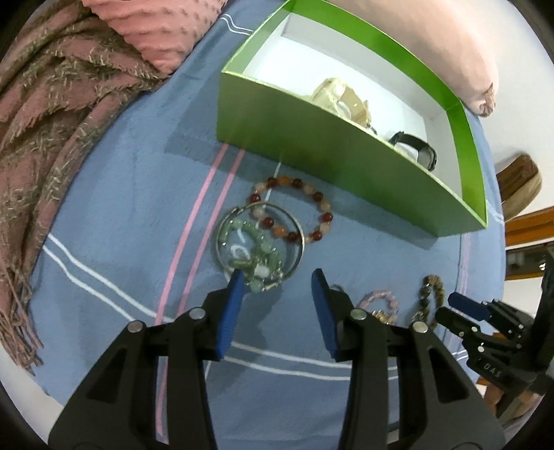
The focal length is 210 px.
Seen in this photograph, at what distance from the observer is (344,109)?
0.633ft

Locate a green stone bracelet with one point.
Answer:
[256, 252]

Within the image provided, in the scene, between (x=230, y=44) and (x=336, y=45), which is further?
(x=336, y=45)

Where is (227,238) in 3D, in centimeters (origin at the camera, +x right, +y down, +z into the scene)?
(-3.4, 1.1, 14.3)

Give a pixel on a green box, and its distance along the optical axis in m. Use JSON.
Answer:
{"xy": [311, 138], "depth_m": 0.125}

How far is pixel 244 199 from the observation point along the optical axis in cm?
15.1

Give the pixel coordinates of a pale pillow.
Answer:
(450,45)

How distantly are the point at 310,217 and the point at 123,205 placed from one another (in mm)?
142

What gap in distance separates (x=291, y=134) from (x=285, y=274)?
9.6cm

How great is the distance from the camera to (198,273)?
13.4 centimetres

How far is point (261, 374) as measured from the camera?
131 mm

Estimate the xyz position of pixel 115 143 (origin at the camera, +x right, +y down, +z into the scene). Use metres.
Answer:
(-0.130, -0.063, 0.128)

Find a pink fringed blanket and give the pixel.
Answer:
(52, 138)

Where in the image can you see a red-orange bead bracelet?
[313,194]

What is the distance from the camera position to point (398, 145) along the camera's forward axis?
0.213 m

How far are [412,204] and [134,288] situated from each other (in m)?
0.231

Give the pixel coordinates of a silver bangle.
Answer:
(302,242)

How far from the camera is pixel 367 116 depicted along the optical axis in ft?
0.564

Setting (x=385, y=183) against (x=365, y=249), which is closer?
(x=385, y=183)

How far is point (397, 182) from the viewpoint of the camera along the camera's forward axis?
14.0 centimetres

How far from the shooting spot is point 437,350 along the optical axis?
5.0cm

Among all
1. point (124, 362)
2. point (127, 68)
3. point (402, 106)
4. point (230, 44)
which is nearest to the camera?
point (124, 362)

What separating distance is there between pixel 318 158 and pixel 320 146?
0.048ft
